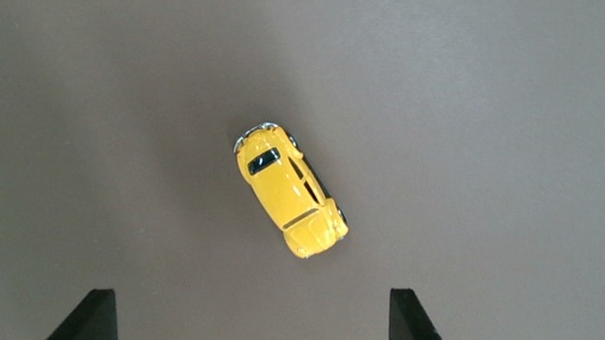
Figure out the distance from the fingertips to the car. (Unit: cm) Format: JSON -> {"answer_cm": 16.8}
